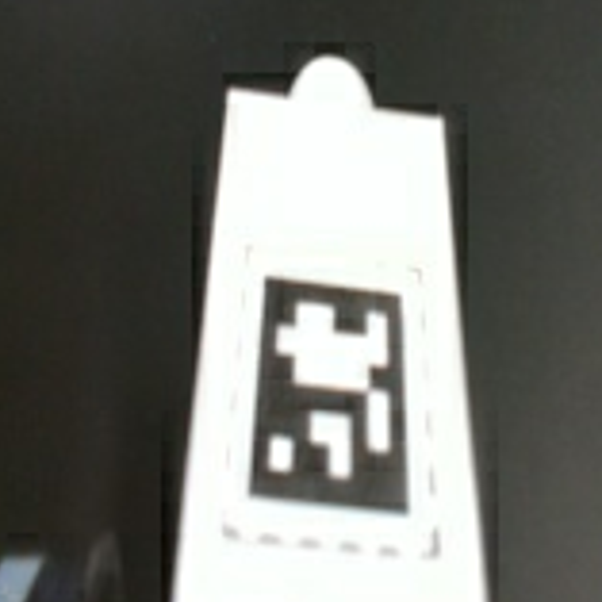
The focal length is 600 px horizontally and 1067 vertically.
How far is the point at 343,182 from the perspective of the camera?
9.3cm

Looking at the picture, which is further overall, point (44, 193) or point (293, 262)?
point (44, 193)

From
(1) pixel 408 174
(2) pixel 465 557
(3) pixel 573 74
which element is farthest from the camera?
(3) pixel 573 74

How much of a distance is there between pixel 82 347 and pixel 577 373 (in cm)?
10.0

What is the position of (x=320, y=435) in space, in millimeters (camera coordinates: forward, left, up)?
(76, -2, -10)

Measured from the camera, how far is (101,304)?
127mm

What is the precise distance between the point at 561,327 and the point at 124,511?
0.091 meters

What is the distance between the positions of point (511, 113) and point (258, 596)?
112 millimetres

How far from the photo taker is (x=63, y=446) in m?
0.115

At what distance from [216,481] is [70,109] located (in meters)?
0.094

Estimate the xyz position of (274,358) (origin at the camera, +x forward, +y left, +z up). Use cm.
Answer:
(8.1, 0.4, -0.4)

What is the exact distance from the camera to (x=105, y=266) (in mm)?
131

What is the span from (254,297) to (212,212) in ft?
0.182

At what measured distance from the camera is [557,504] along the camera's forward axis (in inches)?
4.41

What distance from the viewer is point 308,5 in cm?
16.6

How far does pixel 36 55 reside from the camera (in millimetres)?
154

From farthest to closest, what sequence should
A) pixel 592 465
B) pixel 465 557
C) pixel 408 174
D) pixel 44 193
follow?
pixel 44 193, pixel 592 465, pixel 408 174, pixel 465 557

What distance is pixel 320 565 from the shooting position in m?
0.070

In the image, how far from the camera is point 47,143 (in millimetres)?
143

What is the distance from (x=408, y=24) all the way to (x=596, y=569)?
0.094m

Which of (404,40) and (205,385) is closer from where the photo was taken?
(205,385)

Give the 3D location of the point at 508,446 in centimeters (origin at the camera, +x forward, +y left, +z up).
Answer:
(11.6, -4.1, -1.6)

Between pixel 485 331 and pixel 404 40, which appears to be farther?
pixel 404 40
